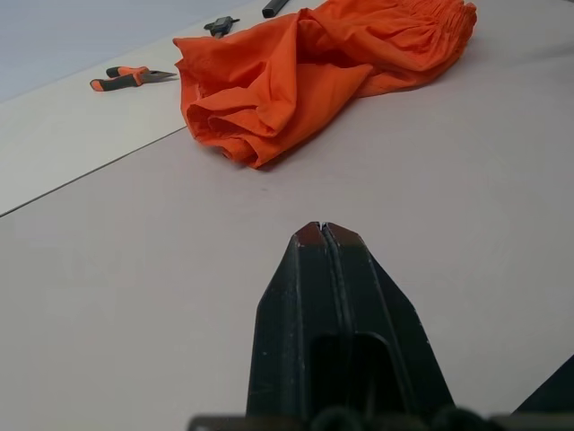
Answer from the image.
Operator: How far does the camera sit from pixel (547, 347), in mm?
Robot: The depth is 161 millimetres.
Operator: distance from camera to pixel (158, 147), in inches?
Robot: 15.0 inches or so.
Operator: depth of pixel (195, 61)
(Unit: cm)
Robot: It's about 39.9 centimetres away.
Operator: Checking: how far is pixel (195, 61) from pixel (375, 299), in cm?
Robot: That's roughly 40.2 centimetres.
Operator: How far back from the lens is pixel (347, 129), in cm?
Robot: It's about 33.0 centimetres away.
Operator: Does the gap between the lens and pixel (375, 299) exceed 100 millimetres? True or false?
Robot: False
